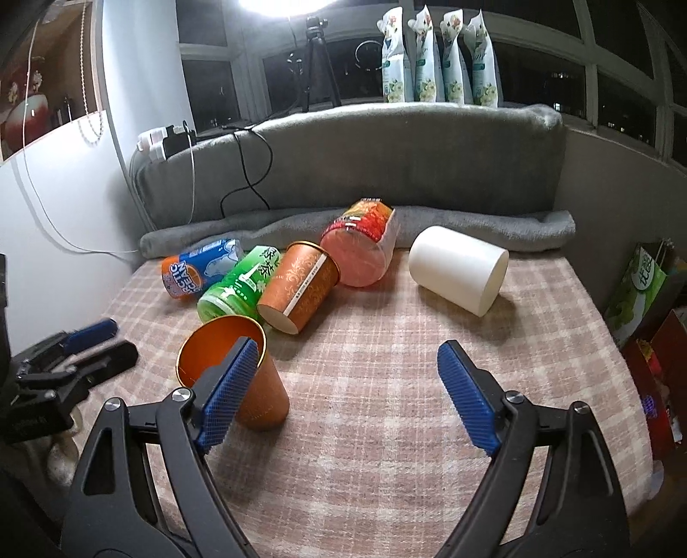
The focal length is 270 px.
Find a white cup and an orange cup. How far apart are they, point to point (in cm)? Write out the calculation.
White cup: pixel (461, 268), depth ≈ 23.4 cm
Orange cup: pixel (306, 274), depth ≈ 26.8 cm
Gap across the image ≈ 15.0 cm
Depth gap = 26.8 - 23.4 = 3.4 cm
Straight-line distance = √(gap across the image² + depth gap²) = √(15.0² + 3.4²) = 15.4 cm
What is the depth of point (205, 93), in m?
0.749
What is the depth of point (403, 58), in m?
0.372
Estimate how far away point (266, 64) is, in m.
0.884
